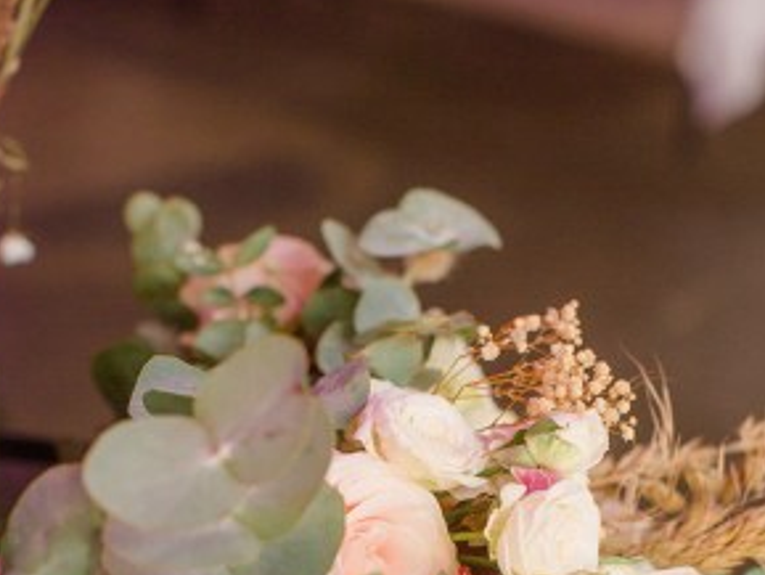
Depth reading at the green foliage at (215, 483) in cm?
82.7 centimetres
